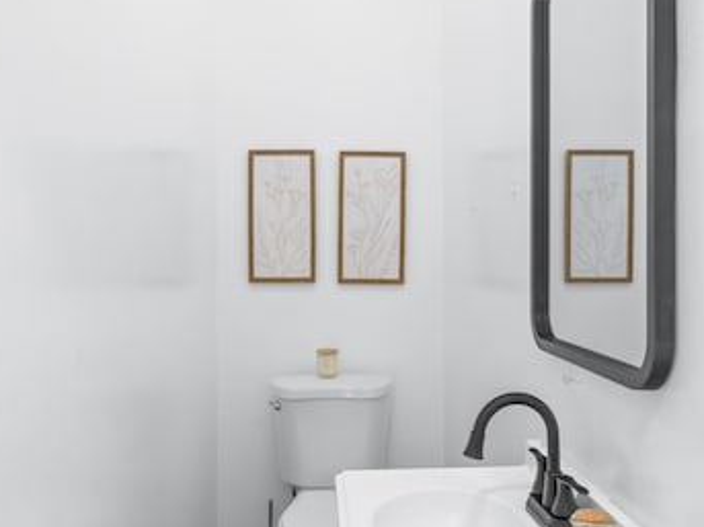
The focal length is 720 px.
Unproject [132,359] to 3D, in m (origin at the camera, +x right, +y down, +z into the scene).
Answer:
(-0.45, 0.20, 1.46)

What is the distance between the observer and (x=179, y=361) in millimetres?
1902

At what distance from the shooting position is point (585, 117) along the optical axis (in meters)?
1.22

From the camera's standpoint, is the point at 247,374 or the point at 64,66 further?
the point at 247,374

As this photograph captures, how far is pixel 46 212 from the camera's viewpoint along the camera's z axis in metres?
1.02

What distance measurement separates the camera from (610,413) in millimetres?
1173

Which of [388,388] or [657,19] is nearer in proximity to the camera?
[657,19]

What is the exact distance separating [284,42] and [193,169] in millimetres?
668

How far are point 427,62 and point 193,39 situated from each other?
0.83 meters

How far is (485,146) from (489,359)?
56cm

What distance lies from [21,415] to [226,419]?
5.23 ft

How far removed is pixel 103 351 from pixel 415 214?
1441mm

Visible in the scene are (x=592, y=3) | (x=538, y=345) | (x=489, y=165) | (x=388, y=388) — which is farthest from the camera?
(x=388, y=388)

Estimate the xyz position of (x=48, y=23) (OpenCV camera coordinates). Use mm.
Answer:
(-434, -342, 1026)

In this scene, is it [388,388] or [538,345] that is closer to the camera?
[538,345]

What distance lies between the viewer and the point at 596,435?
1.23 metres

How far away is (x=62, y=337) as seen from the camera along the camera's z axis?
108 cm

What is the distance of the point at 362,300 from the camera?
2.51 m

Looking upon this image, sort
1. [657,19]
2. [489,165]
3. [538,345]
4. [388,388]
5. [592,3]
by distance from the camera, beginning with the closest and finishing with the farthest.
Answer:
1. [657,19]
2. [592,3]
3. [538,345]
4. [489,165]
5. [388,388]

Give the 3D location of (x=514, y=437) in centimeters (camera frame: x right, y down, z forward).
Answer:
(37, 40, 167)

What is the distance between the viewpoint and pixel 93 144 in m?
1.22

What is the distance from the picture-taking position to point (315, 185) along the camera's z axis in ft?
8.15

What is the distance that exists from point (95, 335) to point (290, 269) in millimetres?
1278
